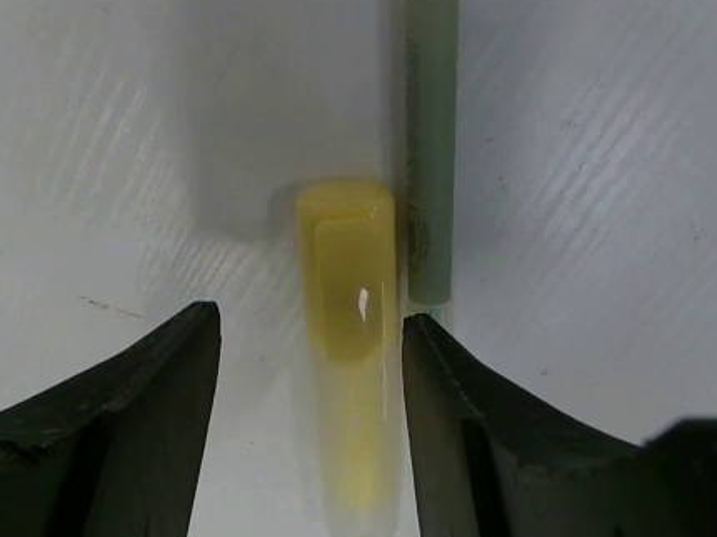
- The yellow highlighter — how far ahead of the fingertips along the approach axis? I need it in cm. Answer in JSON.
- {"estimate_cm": 0.6}
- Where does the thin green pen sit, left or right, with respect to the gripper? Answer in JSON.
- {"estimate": "right"}
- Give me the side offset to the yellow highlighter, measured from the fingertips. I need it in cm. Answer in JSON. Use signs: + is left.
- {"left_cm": -1.0}
